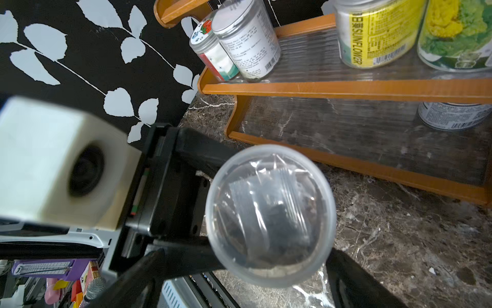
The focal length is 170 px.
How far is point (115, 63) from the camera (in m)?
0.581
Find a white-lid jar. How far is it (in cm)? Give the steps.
Location: (241, 23)
Opposite edges: (226, 50), (271, 22)
Size in the image = √((271 - 226)² + (50 - 22)²) = 53 px
Real size ≈ 8.1 cm
Depth = focal length · real size / size in the image = 170 · 8.1 / 53 = 26.0 cm
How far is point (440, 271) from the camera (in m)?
0.226
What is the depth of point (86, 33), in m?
0.517
